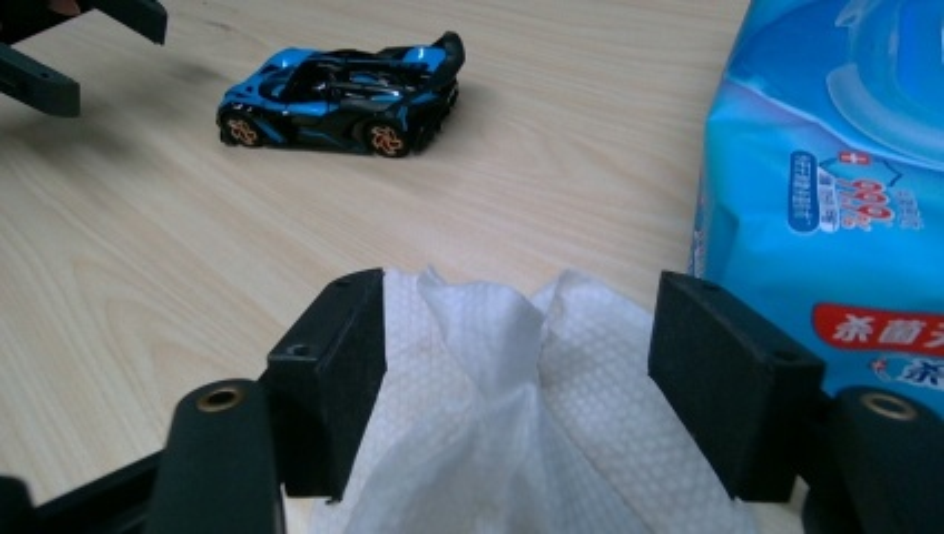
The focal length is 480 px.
Q1. How far does the blue toy car extend at its longest?
Options: 1.3 cm | 6.1 cm | 2.8 cm | 13.3 cm
A1. 13.3 cm

Q2. Compare the depth of the blue toy car and the wipe at (526, 439). Which is farther?
Options: the blue toy car | the wipe
A2. the blue toy car

